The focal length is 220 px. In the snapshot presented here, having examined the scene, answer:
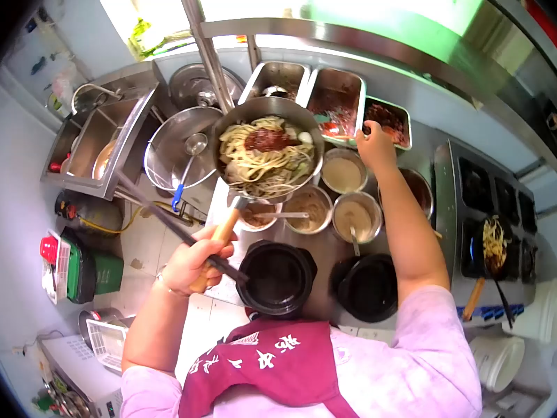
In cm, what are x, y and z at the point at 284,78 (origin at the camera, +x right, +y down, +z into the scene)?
(1.8, -49.7, 71.1)

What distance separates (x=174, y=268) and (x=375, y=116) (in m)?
0.68

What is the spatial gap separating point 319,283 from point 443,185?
559mm

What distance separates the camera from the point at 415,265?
0.939ft

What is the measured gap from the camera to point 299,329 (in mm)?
278

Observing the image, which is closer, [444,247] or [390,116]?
[444,247]

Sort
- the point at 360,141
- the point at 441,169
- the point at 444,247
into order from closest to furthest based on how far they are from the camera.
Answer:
1. the point at 360,141
2. the point at 444,247
3. the point at 441,169

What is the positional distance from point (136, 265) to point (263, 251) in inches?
60.06

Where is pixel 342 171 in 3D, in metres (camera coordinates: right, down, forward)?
(0.188, -0.112, 0.612)

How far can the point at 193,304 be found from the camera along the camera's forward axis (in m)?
1.36

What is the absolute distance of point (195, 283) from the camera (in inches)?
10.35

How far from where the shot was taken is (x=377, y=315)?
1.706 ft

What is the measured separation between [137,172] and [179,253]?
86.5 centimetres

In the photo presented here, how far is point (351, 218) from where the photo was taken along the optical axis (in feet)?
1.96

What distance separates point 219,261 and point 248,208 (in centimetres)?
35.3

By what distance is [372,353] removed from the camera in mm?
206

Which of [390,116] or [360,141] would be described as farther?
[390,116]

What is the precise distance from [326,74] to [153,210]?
701mm

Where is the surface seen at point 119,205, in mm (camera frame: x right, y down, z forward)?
(-1299, -41, 1399)

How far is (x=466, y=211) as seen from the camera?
47.4 centimetres

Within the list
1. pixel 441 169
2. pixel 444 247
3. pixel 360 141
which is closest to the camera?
pixel 360 141

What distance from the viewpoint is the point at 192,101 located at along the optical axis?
0.93 metres
